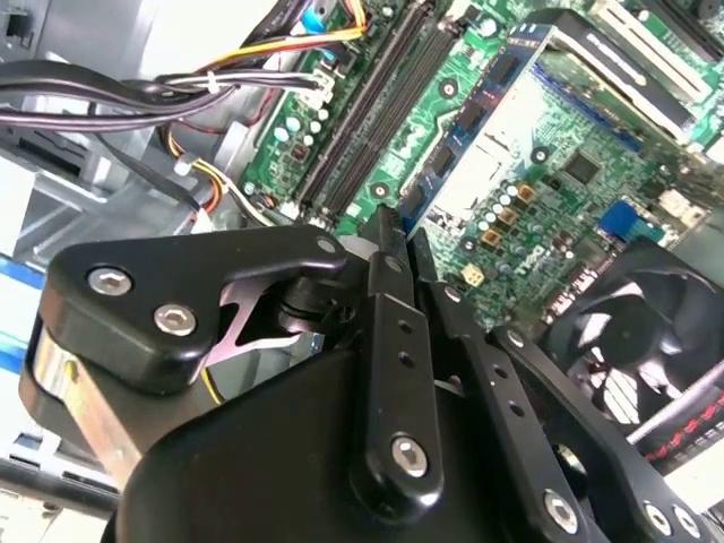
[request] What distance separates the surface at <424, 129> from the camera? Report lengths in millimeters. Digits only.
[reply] 277
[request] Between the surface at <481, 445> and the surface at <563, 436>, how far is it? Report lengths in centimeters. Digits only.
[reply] 3.2
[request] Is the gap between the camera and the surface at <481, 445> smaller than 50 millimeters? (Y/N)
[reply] N
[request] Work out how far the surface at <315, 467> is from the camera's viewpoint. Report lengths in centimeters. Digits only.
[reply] 6.5
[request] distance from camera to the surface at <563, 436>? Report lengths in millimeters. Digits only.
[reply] 102
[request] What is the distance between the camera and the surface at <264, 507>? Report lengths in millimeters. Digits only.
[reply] 57
